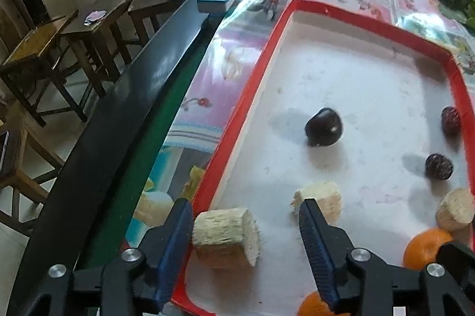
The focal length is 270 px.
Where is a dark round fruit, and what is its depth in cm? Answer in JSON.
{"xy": [323, 127], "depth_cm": 18.3}
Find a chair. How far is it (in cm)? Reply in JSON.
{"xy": [34, 52], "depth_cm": 90.0}
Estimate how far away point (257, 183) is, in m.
0.182
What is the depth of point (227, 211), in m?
0.142
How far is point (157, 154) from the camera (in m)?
0.210
